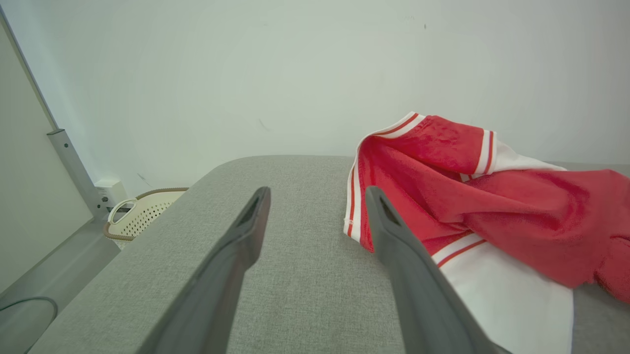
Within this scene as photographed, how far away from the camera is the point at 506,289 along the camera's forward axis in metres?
0.194

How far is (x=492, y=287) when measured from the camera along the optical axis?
19.6 centimetres

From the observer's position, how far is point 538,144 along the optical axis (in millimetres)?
562

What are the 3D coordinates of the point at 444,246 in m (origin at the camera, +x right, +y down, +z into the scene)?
(0.123, 0.074, 0.224)

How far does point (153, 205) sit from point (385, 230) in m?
0.845

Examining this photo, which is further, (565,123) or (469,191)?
(565,123)

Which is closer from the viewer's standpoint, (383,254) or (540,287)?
(383,254)

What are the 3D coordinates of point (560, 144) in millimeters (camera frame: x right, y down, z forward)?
(596, -56, 553)

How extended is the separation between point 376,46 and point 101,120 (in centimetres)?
80.7

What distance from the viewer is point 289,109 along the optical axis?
23.97 inches

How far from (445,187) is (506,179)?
7.7 centimetres

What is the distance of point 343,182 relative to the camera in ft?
1.192

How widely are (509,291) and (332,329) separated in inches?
5.89

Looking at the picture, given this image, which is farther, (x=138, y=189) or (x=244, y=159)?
(x=138, y=189)

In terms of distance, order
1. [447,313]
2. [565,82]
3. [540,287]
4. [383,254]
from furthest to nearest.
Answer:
1. [565,82]
2. [540,287]
3. [383,254]
4. [447,313]

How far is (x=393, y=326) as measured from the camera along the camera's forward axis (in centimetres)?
17.9

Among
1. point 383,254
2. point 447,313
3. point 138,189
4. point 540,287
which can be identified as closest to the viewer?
point 447,313

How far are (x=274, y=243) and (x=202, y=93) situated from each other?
522 millimetres

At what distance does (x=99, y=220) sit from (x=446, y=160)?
0.978 metres

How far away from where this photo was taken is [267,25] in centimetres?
53.7

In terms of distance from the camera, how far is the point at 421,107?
56.3 centimetres

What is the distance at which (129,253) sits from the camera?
0.276m

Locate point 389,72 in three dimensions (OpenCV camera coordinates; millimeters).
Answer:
(171, -218, 541)
